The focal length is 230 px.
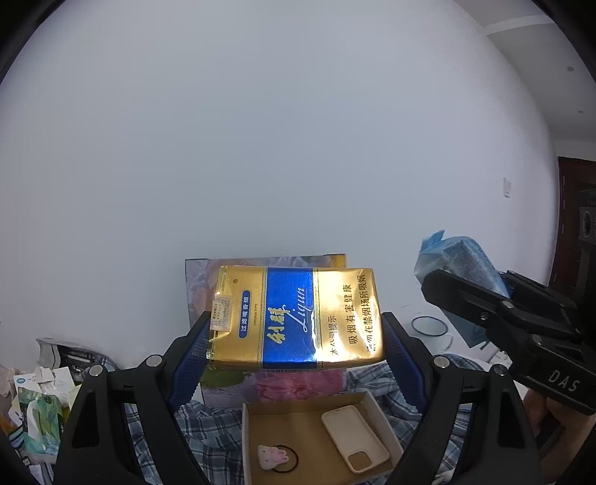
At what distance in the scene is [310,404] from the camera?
354 millimetres

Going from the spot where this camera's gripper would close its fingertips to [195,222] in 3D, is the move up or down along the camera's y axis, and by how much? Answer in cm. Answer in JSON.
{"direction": "up", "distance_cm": 8.8}

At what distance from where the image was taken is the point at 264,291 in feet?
0.370

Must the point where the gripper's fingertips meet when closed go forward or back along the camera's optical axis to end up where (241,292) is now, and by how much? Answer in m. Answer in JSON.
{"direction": "back", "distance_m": 0.019}

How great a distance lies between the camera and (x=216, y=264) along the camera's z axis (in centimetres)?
38.1

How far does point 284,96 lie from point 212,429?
0.633 meters

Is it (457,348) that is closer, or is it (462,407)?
(462,407)

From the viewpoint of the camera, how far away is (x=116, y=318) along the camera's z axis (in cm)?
35.4

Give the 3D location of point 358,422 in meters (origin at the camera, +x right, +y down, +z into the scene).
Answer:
(0.112, 0.316, 0.327)

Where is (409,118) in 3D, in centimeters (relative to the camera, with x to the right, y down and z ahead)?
(29.9, -35.5, 48.4)

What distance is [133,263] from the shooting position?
35.4 cm

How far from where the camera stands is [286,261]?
0.409 m

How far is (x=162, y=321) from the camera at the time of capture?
391 millimetres

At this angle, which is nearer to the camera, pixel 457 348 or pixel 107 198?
pixel 107 198

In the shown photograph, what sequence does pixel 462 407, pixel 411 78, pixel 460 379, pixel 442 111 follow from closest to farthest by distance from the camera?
pixel 460 379
pixel 462 407
pixel 411 78
pixel 442 111

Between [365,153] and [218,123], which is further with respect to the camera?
[365,153]

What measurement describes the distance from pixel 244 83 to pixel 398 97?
1.282 ft

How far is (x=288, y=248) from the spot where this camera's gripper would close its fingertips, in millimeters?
320

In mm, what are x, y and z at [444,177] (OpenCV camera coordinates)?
(436, -220, 555)

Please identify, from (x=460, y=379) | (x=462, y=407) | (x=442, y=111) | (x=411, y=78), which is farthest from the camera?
(x=442, y=111)

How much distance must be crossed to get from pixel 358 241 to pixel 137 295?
48.4 cm

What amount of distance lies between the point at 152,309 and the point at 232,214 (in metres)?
0.251

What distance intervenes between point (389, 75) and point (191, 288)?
0.683 metres

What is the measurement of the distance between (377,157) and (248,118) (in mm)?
298

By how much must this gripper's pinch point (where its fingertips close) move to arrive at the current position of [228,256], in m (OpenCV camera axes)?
(-0.128, -0.026, 0.280)

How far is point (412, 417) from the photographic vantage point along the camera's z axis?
0.314 m

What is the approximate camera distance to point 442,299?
0.320ft
